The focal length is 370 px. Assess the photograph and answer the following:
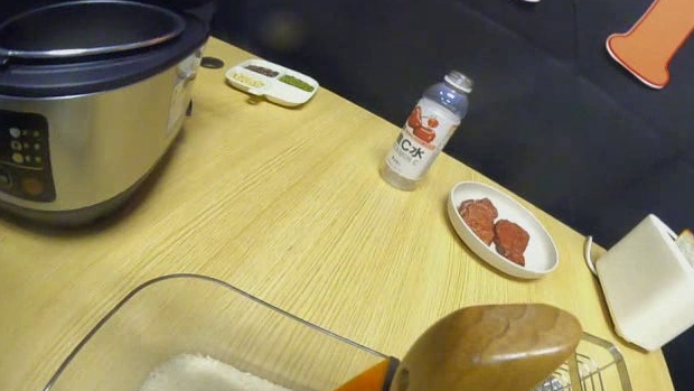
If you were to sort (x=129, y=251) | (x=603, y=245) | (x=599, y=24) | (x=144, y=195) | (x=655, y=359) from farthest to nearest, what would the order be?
(x=603, y=245), (x=599, y=24), (x=655, y=359), (x=144, y=195), (x=129, y=251)

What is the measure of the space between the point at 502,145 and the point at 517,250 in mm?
300

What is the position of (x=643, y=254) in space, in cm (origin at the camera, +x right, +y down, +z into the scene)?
(45.9, 10.5, 41.5)

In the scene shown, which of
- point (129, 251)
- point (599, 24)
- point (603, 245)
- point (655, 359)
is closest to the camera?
point (129, 251)

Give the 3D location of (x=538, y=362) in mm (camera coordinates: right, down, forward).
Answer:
(37, 39, 58)

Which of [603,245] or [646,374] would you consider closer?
[646,374]

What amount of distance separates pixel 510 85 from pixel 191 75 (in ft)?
1.82

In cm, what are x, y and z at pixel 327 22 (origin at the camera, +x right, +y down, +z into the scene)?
(-5.5, -40.1, 66.4)

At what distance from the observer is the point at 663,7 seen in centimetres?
37.8

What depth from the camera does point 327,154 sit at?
50.0 centimetres

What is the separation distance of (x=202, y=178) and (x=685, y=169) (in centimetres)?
87.8

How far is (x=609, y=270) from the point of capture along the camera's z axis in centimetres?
47.4

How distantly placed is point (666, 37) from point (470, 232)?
59.4 centimetres

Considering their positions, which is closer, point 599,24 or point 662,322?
point 662,322

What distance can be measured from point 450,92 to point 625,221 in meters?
0.57

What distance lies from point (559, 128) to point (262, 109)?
0.55 metres

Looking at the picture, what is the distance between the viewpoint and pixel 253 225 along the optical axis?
33.5 centimetres

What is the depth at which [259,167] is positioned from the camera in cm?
41.4

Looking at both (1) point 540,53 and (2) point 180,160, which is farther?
(1) point 540,53

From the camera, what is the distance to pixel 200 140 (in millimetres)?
412

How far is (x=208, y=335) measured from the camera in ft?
0.61

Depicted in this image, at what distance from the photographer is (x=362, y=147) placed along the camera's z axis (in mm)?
561

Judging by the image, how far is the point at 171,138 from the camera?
299 millimetres
